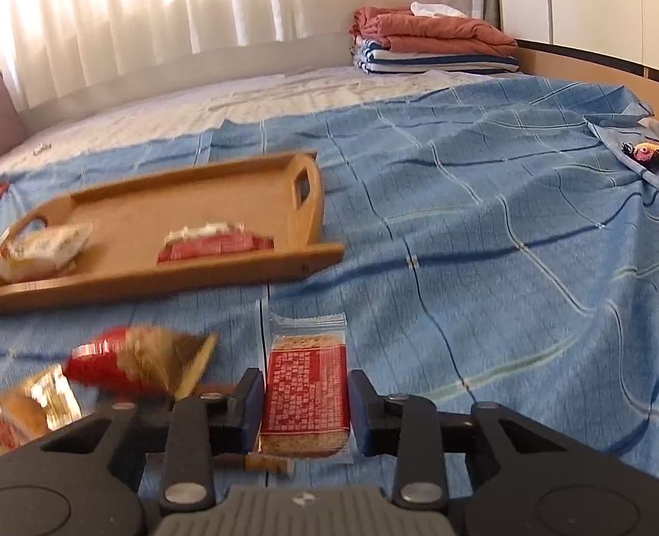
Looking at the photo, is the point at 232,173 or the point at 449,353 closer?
the point at 449,353

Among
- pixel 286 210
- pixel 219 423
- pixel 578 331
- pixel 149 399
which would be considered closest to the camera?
pixel 219 423

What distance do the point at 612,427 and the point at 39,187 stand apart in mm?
836

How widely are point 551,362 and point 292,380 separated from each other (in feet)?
0.516

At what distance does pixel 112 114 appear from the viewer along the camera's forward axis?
128.0 cm

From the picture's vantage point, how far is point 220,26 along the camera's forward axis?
135.2 centimetres

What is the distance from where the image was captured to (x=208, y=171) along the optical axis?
1.587 feet

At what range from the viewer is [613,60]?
778 mm

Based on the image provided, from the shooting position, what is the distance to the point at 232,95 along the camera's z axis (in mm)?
1141

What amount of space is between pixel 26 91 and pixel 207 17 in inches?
35.04

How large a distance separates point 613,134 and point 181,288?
65.1 cm

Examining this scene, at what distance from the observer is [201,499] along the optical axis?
5.3 cm

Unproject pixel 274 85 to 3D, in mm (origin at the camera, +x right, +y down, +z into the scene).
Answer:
(-172, -591, 1211)

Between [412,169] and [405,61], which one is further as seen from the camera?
[405,61]

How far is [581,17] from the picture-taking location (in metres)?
0.822

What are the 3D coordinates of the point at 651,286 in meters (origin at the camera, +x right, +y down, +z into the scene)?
(0.242, 0.012, 0.231)

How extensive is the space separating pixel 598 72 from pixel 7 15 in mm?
2238

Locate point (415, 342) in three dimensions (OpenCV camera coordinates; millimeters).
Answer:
(51, 43, 231)

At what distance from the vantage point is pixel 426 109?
696 millimetres

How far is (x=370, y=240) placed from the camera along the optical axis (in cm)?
33.2

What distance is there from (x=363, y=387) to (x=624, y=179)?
48.2cm

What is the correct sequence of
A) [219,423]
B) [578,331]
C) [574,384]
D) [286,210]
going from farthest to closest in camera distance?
1. [286,210]
2. [578,331]
3. [574,384]
4. [219,423]

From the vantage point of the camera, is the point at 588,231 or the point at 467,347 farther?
the point at 588,231
